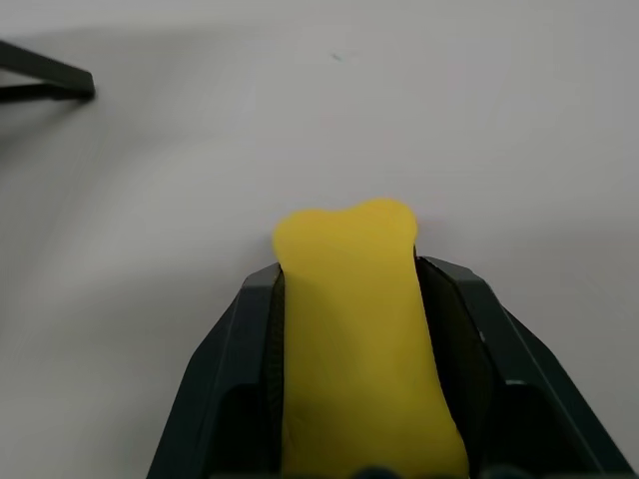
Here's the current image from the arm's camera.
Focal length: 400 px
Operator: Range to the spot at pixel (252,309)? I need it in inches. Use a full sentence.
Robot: The distance between the lens and the spot at pixel (252,309) is 2.8 inches.
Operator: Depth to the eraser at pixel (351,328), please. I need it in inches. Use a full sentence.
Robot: The range from the camera to the eraser at pixel (351,328) is 3.2 inches.
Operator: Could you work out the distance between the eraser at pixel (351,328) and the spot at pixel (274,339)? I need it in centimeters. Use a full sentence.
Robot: The spot at pixel (274,339) lies at a distance from the eraser at pixel (351,328) of about 1.9 centimeters.
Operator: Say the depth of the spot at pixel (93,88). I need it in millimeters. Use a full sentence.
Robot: The depth of the spot at pixel (93,88) is 158 millimeters.
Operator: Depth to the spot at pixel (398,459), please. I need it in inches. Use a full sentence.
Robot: The spot at pixel (398,459) sits 2.7 inches from the camera.
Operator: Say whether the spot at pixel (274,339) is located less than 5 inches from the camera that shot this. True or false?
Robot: True.
